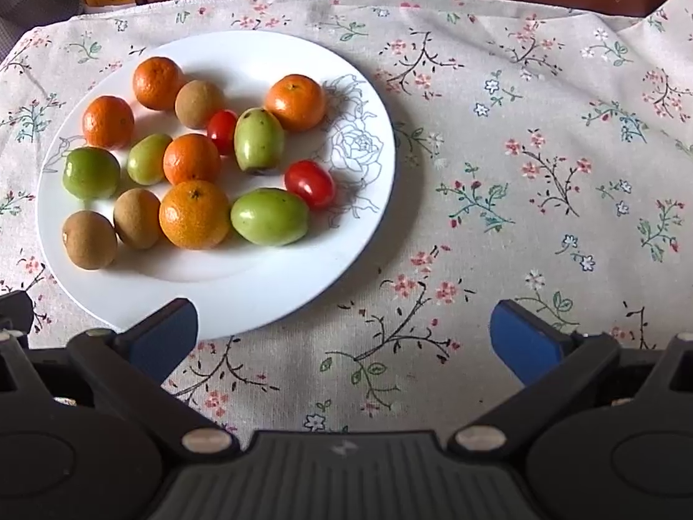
Query: Getting the floral cloth seen at (628, 179) to the white plate seen at (240, 286) means moving it which way on screen, right or left?
A) left
B) right
Result: A
Query: Does the green fruit seen at (264, 215) measure wider than 4cm?
A) No
B) Yes
Result: A
Query: Which way, left or right, should the green fruit seen at (264, 215) be dragged across the image to reach the floral cloth seen at (628, 179)?
A) right
B) left
Result: A
Query: What should the robot do to move the green fruit seen at (264, 215) to where the cherry tomato seen at (305, 179) is? Give the distances along the camera's left/right, up/down and forward/back. (in cm)
Result: Right: 1.8cm, up: 1.7cm and forward: 1.6cm.
Query: If the floral cloth seen at (628, 179) were slid to the white plate seen at (240, 286), which way would it move in the image, down or up?
A) up
B) down
Result: B
